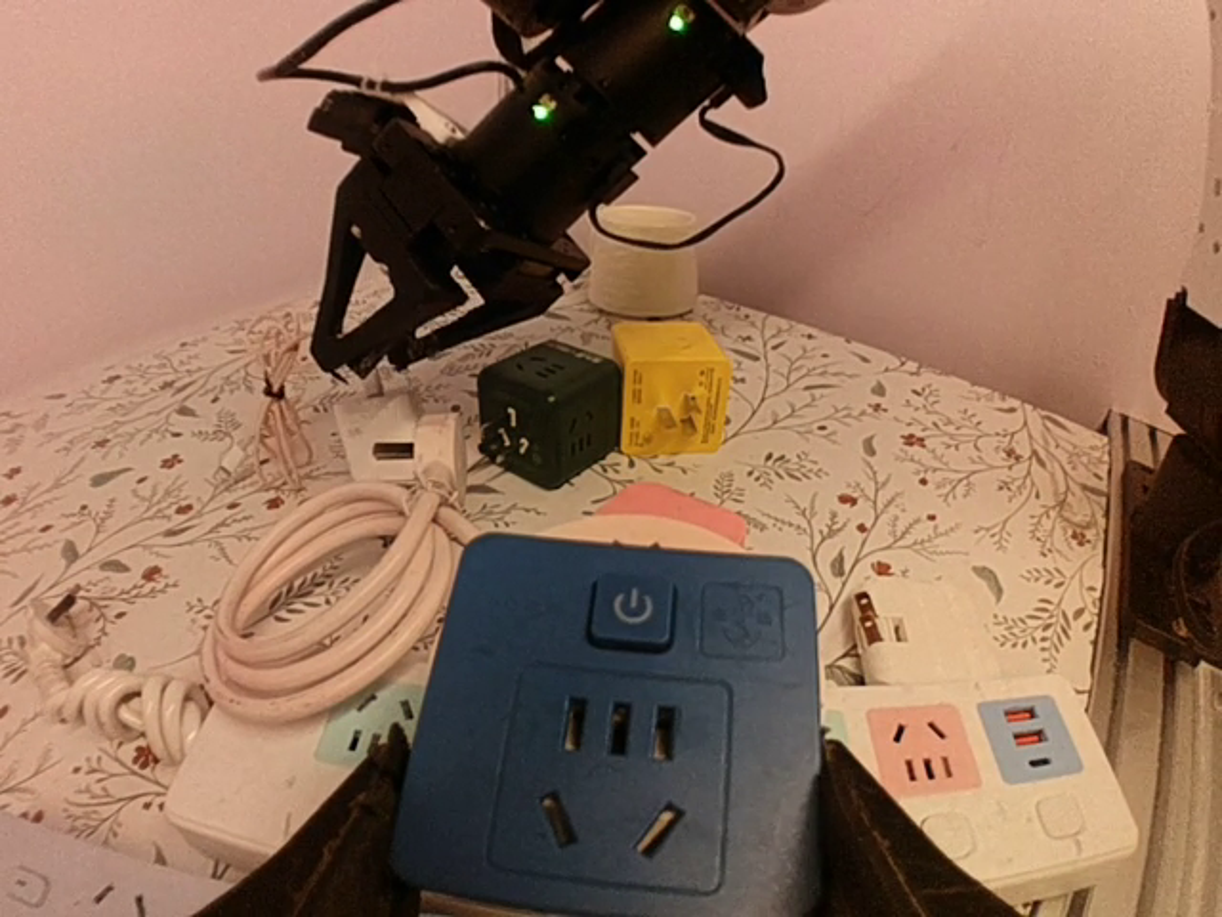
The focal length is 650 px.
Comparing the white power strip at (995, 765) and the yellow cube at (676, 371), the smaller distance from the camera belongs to the white power strip.
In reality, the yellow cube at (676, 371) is 5.8 centimeters wide.
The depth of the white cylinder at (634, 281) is 54.3 centimeters.
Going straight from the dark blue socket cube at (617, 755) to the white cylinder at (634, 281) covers 49.6 centimeters.
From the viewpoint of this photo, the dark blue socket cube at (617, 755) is 8.4 centimeters away.
